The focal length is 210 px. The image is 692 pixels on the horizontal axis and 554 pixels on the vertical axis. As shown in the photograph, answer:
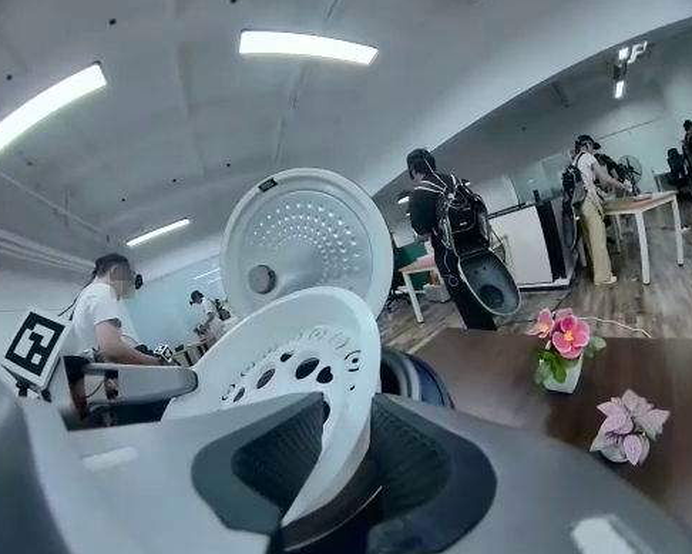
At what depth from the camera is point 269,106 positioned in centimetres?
267.0

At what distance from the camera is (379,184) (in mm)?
3716

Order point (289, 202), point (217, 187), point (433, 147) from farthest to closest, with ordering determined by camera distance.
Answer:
point (217, 187), point (433, 147), point (289, 202)

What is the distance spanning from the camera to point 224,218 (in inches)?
182.32

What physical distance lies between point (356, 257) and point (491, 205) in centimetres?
593.1

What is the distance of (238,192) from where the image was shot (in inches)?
182.50

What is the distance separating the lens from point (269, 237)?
1.001 feet

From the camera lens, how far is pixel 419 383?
0.156 meters

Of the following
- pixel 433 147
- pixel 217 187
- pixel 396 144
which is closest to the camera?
pixel 433 147

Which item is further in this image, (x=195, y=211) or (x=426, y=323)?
(x=195, y=211)

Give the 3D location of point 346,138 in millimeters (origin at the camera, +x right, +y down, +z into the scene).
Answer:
(8, -2705, 3832)

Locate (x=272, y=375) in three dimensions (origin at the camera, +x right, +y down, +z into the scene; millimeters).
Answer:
(-61, 81, 163)

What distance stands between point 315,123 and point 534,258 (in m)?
3.922

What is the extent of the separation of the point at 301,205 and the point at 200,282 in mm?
5185

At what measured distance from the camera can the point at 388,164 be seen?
10.974ft

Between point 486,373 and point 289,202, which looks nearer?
point 289,202

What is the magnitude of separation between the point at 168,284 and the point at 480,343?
18.417ft

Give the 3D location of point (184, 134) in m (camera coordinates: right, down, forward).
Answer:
(-2.368, -2.123, 2.421)

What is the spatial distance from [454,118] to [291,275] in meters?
3.006

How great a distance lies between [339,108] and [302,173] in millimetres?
3956

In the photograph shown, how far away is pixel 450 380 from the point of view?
16.39 inches

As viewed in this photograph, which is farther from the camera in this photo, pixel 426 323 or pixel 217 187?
pixel 217 187

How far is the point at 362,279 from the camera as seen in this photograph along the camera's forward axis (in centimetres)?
28.0
